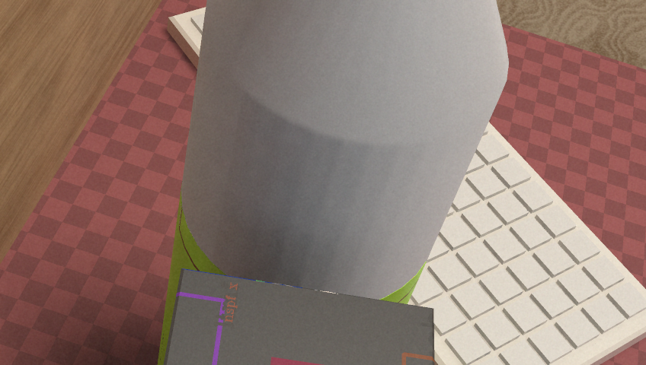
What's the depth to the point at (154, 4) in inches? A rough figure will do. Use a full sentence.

From the lens, the point at (154, 4) is about 25 inches away.

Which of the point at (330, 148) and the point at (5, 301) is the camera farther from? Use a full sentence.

In this photo, of the point at (330, 148) and the point at (5, 301), the more distant one is the point at (5, 301).

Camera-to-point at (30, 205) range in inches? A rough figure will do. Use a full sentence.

The point at (30, 205) has a depth from the camera of 20 inches.

